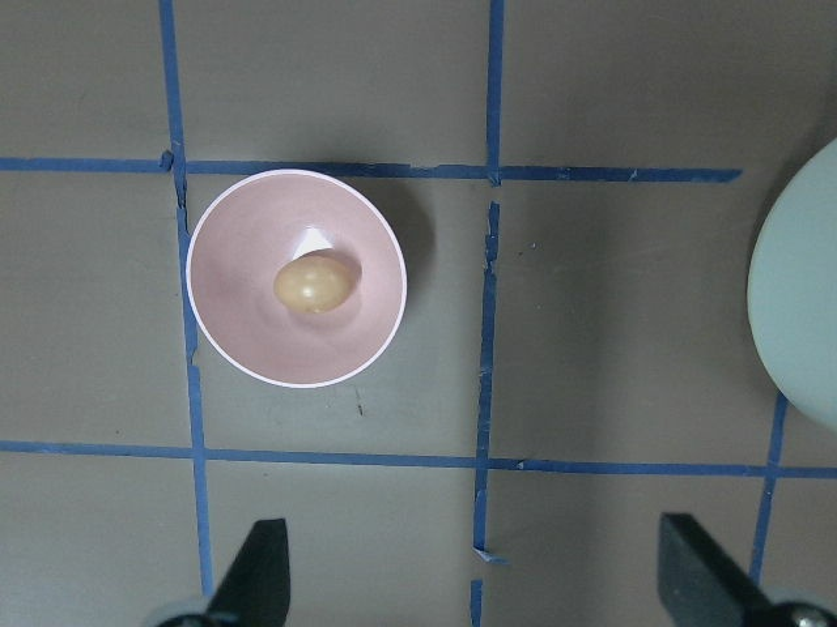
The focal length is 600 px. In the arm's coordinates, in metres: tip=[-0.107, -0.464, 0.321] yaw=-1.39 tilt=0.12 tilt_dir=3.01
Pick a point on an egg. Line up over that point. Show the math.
Egg: at (315, 284)
Spot straight below the gripper: (453, 299)
Offset right in the picture ~ -0.099 m
Offset up in the picture ~ 0.019 m
Picture right, in the arm's axes = (cos(yaw), sin(yaw)) = (cos(-1.39), sin(-1.39)) = (0.180, -0.984)
Picture up, in the arm's axes = (-sin(yaw), cos(yaw)) = (0.984, 0.180)
Move = offset right * picture right + offset up * picture up = -0.099 * (0.180, -0.984) + 0.019 * (0.984, 0.180) = (0.001, 0.101) m
New position = tip + move = (-0.107, -0.464) + (0.001, 0.101) = (-0.106, -0.363) m
Distance to move = sqrt(0.001**2 + 0.101**2) = 0.101 m
Lined up already (within 0.02 m)? 0.101 >= 0.02, so no
